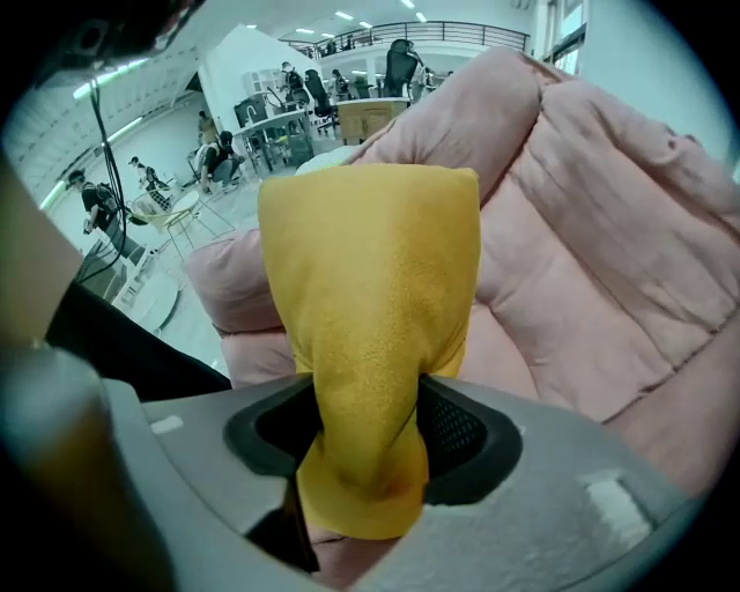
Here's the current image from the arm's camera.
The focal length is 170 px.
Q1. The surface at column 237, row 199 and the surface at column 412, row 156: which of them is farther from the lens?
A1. surface at column 237, row 199

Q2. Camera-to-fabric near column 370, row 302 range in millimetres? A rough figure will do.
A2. 73

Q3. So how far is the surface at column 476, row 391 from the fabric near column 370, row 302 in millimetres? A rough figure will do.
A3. 59

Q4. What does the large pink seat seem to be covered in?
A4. Soft padded fabric

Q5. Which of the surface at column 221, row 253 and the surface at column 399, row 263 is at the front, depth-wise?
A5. surface at column 399, row 263

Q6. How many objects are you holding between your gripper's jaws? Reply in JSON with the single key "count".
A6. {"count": 1}

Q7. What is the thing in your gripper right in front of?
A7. It is right in front of a pink padded chair.

